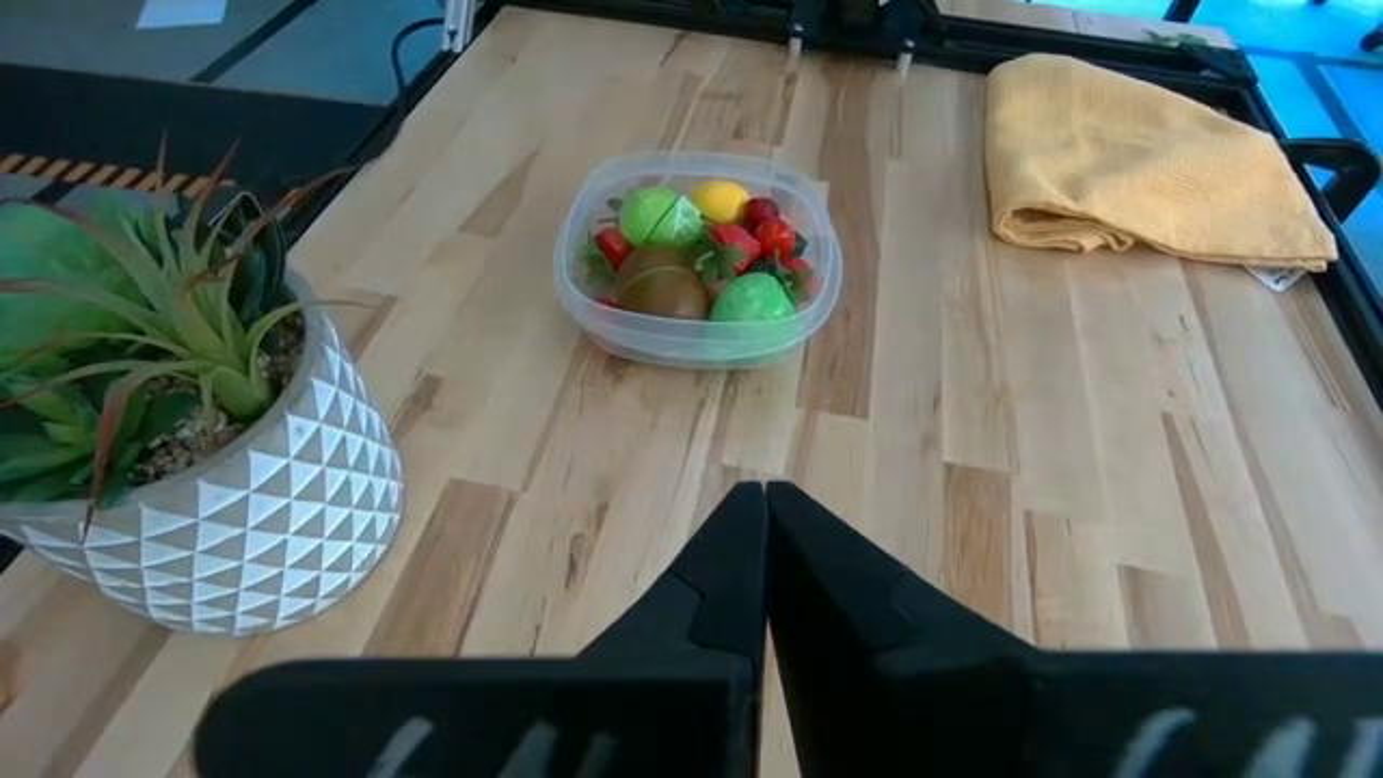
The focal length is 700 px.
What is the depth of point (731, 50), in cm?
67.5
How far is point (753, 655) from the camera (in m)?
0.06
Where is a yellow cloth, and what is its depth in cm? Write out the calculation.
Location: (1120, 165)
Endpoints: (987, 146), (1291, 171)
Span in the image = √((1291 - 987)² + (171 - 146)²) = 305 px
Actual span ≈ 22.7 cm
Distance from the camera = focal length × actual span / span in the image = 700 × 22.7 / 305 = 52.1 cm
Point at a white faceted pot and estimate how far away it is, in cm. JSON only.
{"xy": [238, 543], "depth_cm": 25.6}
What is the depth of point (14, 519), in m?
0.22
